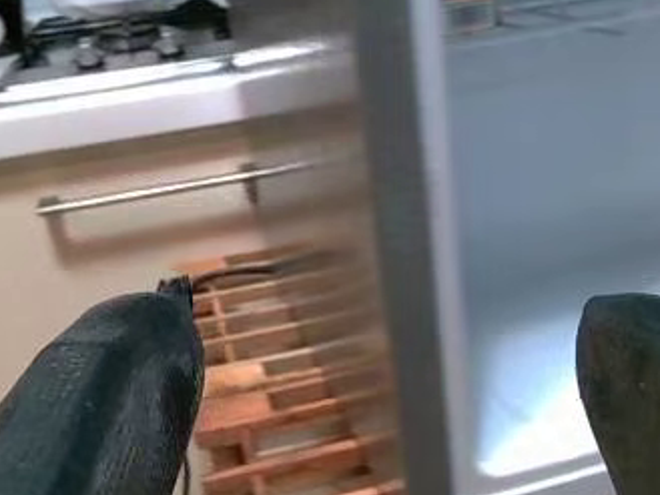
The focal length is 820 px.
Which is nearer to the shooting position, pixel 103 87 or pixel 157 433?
pixel 157 433

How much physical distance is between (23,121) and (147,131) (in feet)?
0.328

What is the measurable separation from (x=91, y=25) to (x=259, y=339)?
0.520m

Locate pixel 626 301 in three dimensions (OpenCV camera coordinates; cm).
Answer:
(3.4, 0.6, 9.4)

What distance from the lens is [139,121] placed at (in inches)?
27.01

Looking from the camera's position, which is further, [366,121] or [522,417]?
[522,417]

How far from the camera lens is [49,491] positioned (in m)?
0.060

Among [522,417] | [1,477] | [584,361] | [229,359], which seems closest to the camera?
[1,477]

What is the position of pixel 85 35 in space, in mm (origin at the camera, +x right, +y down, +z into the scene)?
(-272, -236, 900)

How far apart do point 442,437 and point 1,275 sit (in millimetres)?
493

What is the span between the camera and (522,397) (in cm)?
43.9

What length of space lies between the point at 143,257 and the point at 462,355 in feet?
1.466

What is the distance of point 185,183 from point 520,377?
0.373 meters

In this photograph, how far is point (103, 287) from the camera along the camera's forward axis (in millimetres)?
741

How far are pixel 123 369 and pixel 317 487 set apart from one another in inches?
15.98

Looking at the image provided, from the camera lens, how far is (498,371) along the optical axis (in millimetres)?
462

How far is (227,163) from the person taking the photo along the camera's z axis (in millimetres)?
723

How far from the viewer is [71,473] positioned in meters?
0.062

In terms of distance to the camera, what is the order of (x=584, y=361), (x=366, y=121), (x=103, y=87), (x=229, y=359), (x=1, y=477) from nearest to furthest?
(x=1, y=477) < (x=584, y=361) < (x=366, y=121) < (x=229, y=359) < (x=103, y=87)

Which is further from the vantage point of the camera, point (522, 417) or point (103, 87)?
point (103, 87)

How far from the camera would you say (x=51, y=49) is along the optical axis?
0.881 meters

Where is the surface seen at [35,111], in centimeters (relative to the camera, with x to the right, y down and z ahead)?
(-24.4, -11.3, 67.2)

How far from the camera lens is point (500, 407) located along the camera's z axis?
43.1 centimetres
